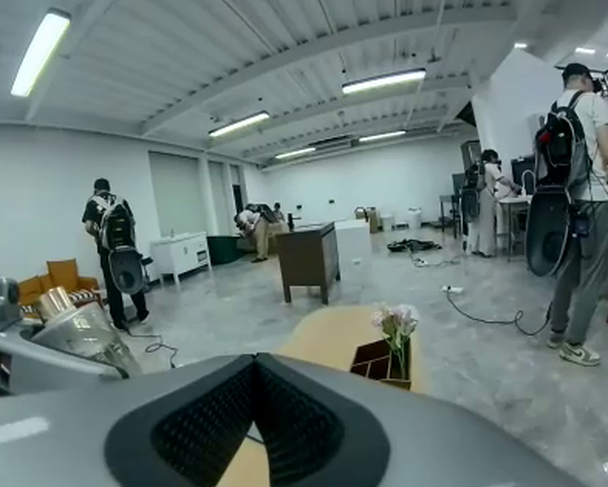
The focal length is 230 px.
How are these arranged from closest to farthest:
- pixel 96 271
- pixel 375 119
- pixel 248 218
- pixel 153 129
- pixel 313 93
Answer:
1. pixel 96 271
2. pixel 153 129
3. pixel 313 93
4. pixel 248 218
5. pixel 375 119

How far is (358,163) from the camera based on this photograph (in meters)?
5.124

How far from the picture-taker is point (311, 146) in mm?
5075

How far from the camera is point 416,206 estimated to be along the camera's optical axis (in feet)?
16.743

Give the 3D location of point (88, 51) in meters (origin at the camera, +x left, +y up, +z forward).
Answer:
(1.923, 1.871, 1.226)

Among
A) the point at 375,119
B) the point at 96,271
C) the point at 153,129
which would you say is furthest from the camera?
the point at 375,119

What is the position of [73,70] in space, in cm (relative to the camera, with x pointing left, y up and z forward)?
(226.9, 184.8, 132.6)

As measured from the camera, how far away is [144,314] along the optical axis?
76.91 inches

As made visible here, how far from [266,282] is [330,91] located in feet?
10.279

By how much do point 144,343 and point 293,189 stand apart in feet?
14.651

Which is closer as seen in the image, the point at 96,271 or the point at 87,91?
the point at 87,91

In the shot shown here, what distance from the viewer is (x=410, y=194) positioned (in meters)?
5.082

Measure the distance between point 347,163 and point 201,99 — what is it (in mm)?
3423

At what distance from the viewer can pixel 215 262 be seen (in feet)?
14.623

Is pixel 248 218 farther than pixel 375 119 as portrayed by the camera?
No

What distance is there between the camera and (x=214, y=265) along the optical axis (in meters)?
4.454

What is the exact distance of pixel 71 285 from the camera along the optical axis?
6.348ft

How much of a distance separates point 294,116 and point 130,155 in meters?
2.982

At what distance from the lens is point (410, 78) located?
8.398 feet

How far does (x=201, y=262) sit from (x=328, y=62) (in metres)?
3.783

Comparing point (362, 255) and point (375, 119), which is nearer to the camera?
point (362, 255)

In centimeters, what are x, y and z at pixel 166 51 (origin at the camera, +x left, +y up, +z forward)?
(131.7, 201.0, 171.3)

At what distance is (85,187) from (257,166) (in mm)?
3649
